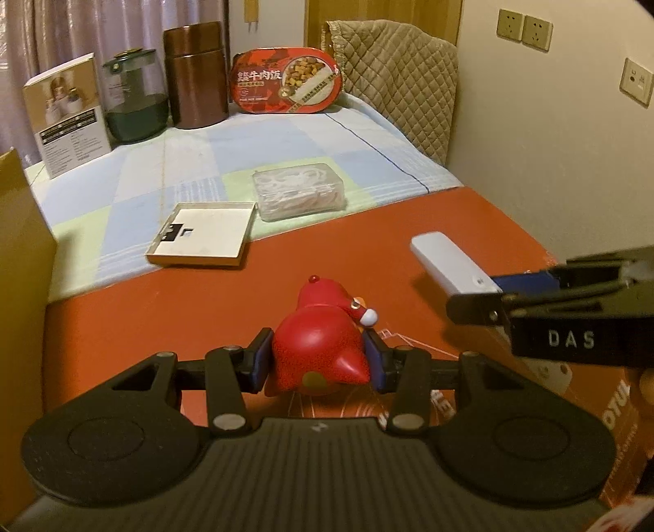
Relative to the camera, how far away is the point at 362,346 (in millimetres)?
138

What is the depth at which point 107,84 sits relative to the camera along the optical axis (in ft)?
1.14

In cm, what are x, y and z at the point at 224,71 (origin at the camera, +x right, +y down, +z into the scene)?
(-17.2, -34.0, 45.6)

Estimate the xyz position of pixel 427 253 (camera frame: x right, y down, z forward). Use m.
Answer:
(0.072, -0.005, 0.197)

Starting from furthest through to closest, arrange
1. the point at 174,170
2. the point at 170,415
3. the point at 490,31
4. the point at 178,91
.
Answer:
the point at 490,31 → the point at 178,91 → the point at 174,170 → the point at 170,415

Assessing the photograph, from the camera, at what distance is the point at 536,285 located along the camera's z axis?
166 mm

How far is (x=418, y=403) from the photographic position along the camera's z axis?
0.07 metres

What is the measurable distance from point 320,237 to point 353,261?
1.59 inches

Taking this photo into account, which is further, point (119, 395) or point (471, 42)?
point (471, 42)

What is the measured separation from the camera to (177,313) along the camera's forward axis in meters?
0.21

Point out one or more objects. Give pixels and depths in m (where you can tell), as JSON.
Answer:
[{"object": "glass jar", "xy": [133, 98]}, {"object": "flat open tray", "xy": [202, 233], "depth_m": 0.272}, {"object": "brown canister", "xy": [196, 76], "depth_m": 0.421}, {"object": "red meal box", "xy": [286, 80], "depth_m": 0.490}, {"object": "clear plastic box", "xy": [301, 191]}, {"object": "cardboard box", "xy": [21, 262]}]

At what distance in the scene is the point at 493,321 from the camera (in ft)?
0.43

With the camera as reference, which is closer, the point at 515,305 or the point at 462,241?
the point at 515,305

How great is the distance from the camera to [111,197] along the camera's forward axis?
0.32 meters

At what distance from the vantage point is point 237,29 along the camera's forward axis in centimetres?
92.3

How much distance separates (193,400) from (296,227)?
0.18 metres

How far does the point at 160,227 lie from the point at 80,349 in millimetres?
149

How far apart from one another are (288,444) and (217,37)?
56.7cm
